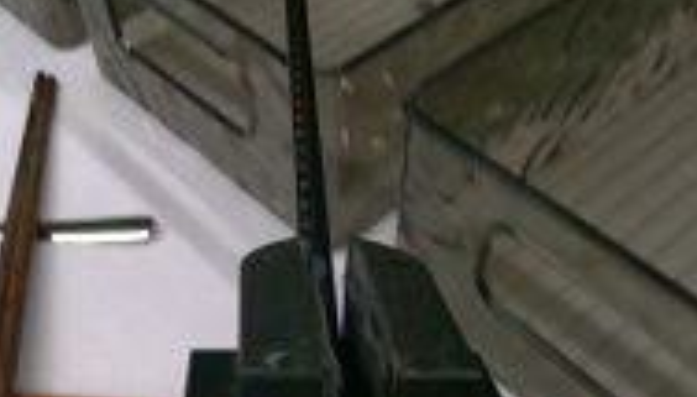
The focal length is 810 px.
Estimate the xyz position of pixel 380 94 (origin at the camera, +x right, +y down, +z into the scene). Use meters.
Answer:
(0.008, -0.030, 0.239)

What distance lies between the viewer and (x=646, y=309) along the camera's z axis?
177mm

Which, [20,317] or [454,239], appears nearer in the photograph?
[454,239]

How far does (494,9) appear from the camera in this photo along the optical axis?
0.26 m

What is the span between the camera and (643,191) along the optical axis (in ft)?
0.95

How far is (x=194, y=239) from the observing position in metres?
0.28

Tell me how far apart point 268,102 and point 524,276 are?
0.303 feet

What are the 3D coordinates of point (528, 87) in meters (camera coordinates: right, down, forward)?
(0.052, -0.033, 0.250)

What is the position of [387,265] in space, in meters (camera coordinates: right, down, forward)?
(0.004, 0.008, 0.093)

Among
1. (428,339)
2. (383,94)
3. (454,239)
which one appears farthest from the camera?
(383,94)

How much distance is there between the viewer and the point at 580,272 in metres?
0.19

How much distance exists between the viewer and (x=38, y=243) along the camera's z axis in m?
0.28

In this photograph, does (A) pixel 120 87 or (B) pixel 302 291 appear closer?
(B) pixel 302 291

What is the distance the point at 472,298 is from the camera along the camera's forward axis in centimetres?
22.6

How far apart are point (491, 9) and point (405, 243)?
7.8cm

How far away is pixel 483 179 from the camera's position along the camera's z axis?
0.20 metres

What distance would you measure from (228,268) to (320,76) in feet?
0.27

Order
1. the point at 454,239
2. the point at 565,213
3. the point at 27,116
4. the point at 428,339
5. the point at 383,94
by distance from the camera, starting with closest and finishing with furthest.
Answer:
the point at 428,339 → the point at 565,213 → the point at 454,239 → the point at 383,94 → the point at 27,116

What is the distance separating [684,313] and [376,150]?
0.11 metres

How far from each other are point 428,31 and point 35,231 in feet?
0.49

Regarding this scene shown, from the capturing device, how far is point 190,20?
251mm

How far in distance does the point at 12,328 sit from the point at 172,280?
2.13 inches
